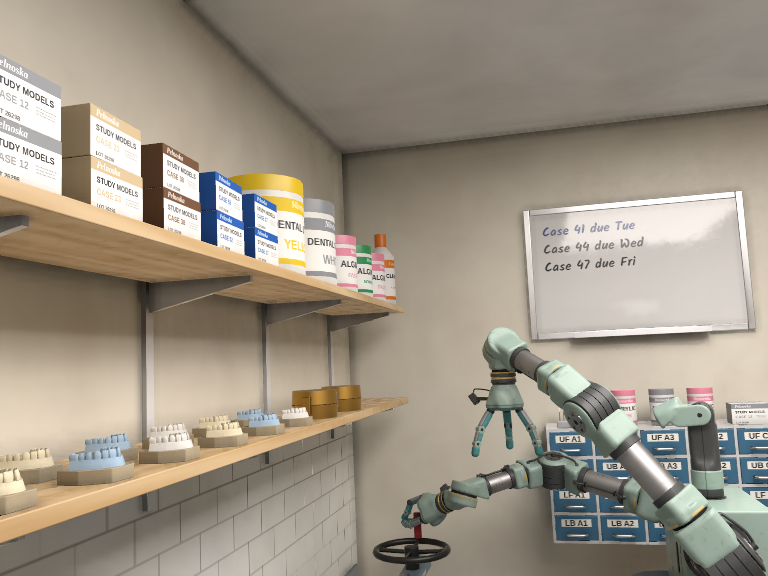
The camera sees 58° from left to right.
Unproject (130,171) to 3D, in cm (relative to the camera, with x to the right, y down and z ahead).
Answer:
(-30.7, -14.1, 83.0)

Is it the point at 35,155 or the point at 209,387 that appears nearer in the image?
the point at 35,155

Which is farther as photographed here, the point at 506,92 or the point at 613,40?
the point at 506,92

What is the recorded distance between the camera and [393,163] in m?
2.52

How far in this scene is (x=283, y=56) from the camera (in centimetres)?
174.1

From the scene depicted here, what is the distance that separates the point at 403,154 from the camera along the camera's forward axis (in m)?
2.52

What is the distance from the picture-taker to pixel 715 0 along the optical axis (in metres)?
1.56

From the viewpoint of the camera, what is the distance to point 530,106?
2.17 m

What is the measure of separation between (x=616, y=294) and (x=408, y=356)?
2.425ft

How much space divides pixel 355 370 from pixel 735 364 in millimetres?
1262

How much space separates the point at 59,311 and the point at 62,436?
0.604 ft

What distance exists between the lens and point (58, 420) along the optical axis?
100.3 centimetres

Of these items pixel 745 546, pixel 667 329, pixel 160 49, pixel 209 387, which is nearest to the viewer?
pixel 745 546

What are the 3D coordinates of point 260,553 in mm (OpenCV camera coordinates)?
(-296, 636, 1644)

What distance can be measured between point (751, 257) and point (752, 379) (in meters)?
0.39

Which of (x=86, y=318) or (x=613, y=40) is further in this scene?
(x=613, y=40)

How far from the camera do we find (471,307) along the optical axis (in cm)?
240.7

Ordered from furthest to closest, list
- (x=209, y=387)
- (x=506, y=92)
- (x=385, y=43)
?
(x=506, y=92) > (x=385, y=43) > (x=209, y=387)

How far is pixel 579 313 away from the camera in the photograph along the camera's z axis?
7.578 feet

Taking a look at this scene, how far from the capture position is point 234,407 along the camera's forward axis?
1562 millimetres

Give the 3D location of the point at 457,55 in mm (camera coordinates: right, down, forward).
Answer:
(191, -603, 1779)

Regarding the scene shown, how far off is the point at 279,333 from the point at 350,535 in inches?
35.38

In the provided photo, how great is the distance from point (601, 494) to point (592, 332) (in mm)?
585
